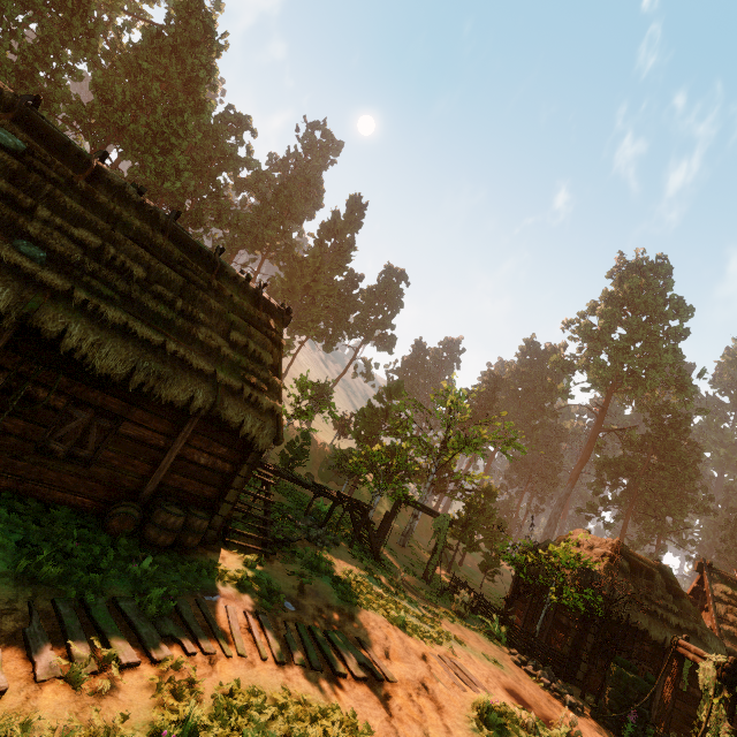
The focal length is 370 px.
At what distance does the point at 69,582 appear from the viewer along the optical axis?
5.88 meters

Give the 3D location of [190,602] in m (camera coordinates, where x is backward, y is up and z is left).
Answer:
(-7.04, -4.47, 3.40)

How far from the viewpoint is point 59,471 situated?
7883 millimetres

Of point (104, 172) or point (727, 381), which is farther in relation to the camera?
point (727, 381)

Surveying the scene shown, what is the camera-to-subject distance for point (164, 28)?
33.7 m

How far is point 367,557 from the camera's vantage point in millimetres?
17078

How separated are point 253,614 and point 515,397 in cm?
6208

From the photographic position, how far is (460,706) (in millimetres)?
8250

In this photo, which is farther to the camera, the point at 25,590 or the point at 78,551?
the point at 78,551

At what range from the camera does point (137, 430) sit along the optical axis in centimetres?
873

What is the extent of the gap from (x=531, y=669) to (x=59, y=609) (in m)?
15.1

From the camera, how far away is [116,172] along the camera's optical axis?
105ft

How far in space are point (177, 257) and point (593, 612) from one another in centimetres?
2114

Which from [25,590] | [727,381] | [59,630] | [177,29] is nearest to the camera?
[59,630]

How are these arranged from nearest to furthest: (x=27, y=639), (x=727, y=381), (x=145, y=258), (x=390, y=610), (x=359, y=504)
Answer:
(x=27, y=639)
(x=145, y=258)
(x=390, y=610)
(x=359, y=504)
(x=727, y=381)

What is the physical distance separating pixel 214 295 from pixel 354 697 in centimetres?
1094

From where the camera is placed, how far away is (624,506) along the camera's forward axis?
167ft

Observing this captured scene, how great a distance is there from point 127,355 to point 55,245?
9.31 ft

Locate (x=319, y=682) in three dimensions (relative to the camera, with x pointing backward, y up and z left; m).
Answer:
(-6.69, -5.69, 0.89)

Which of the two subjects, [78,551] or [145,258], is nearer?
[78,551]

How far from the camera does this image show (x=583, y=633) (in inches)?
623

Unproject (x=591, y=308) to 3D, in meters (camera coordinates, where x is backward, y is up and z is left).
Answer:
(-60.41, 9.91, -36.53)

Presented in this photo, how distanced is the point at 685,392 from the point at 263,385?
5874 cm
